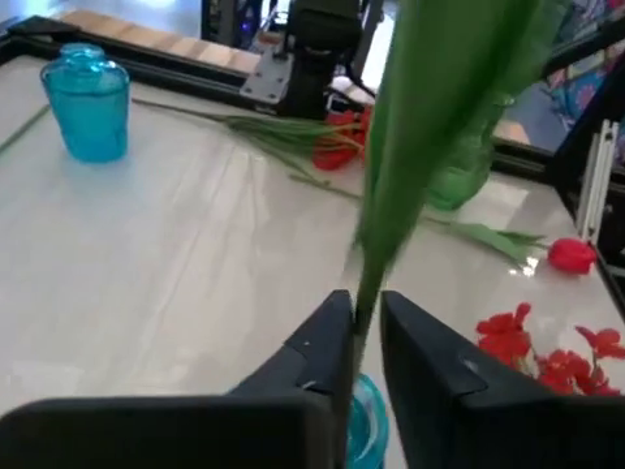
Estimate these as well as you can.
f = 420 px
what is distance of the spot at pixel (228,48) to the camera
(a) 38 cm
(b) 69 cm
b

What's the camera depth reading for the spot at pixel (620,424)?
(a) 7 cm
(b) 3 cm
b

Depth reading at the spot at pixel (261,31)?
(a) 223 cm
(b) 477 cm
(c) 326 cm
a

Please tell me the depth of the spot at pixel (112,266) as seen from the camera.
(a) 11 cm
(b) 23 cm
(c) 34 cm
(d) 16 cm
c

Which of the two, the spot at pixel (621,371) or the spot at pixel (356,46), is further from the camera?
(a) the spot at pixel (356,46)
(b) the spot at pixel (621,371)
a

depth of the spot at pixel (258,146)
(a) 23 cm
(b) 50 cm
b

